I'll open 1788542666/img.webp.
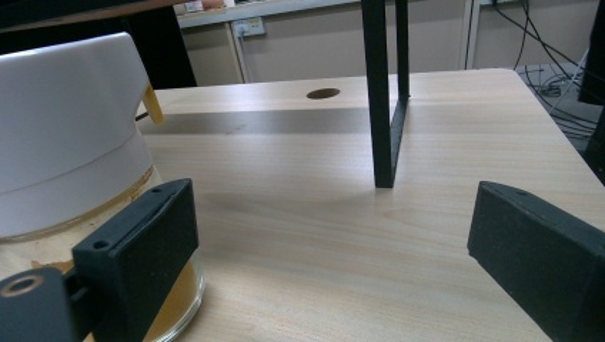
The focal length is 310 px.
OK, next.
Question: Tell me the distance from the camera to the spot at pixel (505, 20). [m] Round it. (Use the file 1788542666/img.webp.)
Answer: approx. 1.2 meters

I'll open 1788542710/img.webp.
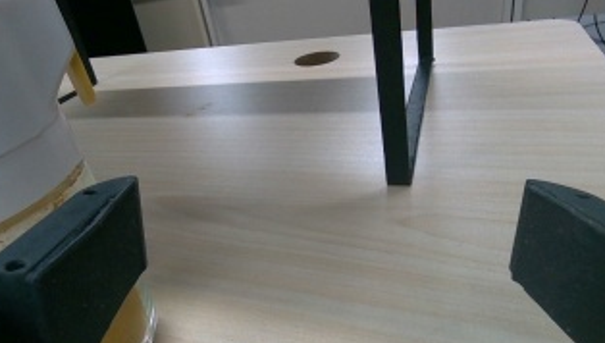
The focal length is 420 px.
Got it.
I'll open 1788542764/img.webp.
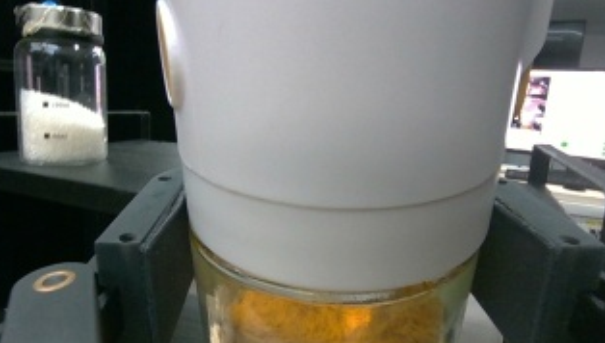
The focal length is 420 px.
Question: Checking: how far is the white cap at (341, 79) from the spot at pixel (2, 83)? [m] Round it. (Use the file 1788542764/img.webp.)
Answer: approx. 1.4 meters

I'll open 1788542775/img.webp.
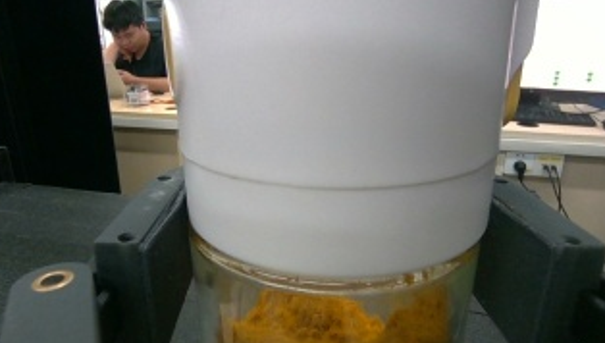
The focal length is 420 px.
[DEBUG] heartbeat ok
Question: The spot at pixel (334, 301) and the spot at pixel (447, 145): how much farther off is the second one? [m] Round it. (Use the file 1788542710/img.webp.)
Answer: approx. 0.1 meters

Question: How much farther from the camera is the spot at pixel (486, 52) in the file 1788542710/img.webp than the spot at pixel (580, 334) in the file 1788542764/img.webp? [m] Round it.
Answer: 0.4 meters

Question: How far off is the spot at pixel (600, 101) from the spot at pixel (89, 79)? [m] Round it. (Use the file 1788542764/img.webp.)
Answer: approx. 1.9 meters

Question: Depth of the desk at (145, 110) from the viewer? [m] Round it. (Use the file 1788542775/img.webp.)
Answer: approx. 1.5 meters

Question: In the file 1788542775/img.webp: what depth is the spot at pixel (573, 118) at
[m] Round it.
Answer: approx. 1.5 meters

